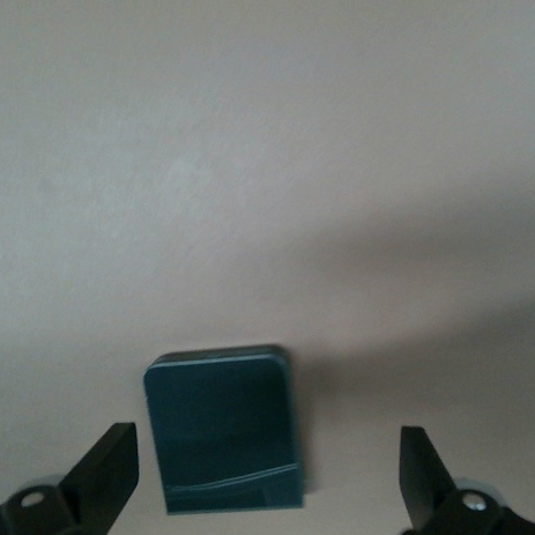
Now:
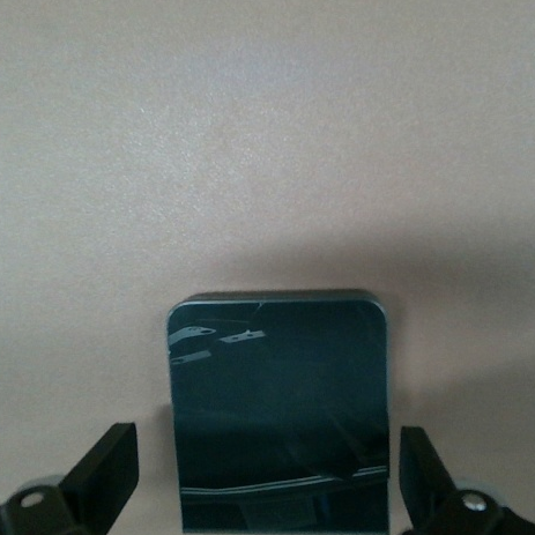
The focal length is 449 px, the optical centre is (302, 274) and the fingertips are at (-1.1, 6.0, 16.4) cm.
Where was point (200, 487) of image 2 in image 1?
[180, 484]
